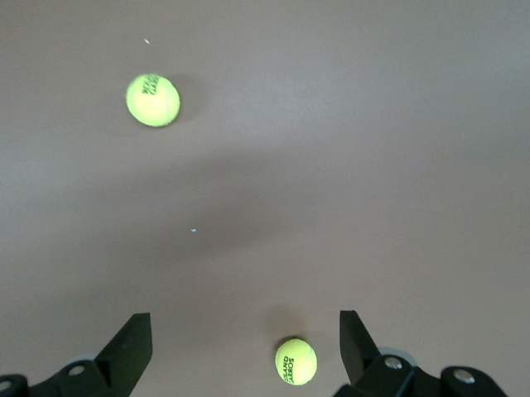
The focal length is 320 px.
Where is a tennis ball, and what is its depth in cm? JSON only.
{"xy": [153, 101], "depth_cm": 41.2}
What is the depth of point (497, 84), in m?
0.492
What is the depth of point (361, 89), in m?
0.482
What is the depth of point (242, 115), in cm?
47.9
